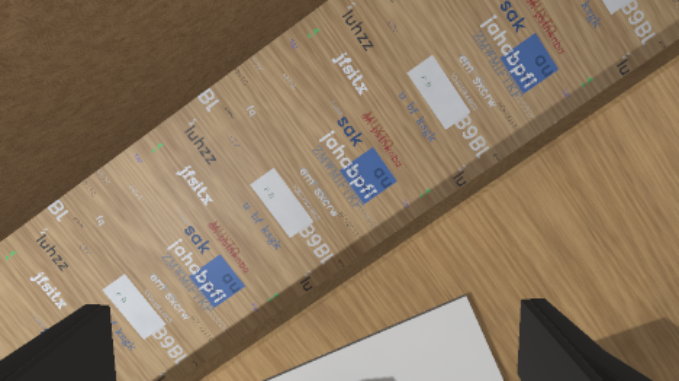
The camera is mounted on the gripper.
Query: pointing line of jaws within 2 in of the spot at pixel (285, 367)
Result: No
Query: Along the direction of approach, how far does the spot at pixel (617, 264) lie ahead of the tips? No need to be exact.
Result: About 10 cm
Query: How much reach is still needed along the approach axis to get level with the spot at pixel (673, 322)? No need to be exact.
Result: About 10 cm
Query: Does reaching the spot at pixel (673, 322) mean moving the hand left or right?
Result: Right
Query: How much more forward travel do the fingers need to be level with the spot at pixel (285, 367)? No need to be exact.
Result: About 10 cm
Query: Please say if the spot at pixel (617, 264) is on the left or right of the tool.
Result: Right
